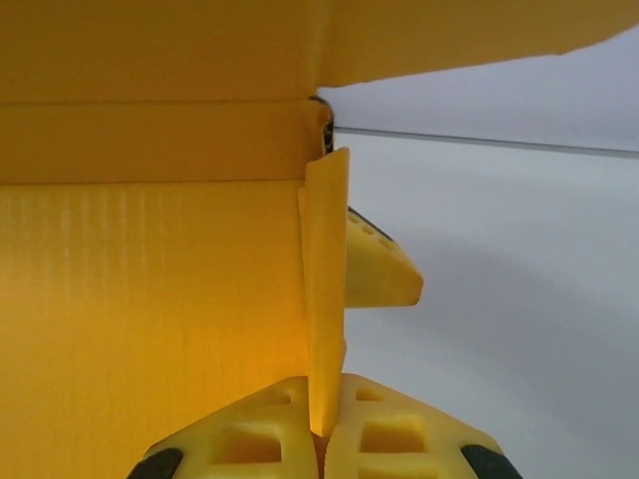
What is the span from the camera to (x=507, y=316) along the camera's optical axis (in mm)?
365

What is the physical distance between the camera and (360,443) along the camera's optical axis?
0.066 metres

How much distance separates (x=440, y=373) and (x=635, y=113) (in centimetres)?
34.7

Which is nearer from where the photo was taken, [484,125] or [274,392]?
[274,392]

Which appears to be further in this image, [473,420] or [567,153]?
[567,153]

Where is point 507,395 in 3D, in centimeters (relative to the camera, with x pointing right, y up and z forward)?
(13.7, -11.4, 31.3)

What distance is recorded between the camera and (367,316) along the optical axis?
0.420 meters

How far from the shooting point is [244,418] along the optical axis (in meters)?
0.073

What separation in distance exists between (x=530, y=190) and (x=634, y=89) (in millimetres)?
136

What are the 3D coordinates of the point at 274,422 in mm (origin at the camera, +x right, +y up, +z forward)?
(-8, -31, 72)

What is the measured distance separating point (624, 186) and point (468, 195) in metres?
0.153

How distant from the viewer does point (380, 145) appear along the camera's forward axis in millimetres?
692

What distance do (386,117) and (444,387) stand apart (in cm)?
47.7

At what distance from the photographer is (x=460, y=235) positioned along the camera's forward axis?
0.463 metres

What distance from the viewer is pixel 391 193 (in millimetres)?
574

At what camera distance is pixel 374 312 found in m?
0.420

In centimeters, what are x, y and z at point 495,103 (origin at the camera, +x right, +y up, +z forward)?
(22.4, 17.4, 54.5)

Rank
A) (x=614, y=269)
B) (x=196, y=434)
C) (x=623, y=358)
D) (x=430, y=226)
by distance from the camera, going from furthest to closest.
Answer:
(x=430, y=226)
(x=614, y=269)
(x=623, y=358)
(x=196, y=434)

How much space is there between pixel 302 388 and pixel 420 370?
295 mm

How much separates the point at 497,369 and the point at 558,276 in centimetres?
11.1

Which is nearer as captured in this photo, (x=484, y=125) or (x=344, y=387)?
(x=344, y=387)

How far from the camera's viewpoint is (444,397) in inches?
12.94

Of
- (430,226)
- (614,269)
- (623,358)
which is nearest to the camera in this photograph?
(623,358)
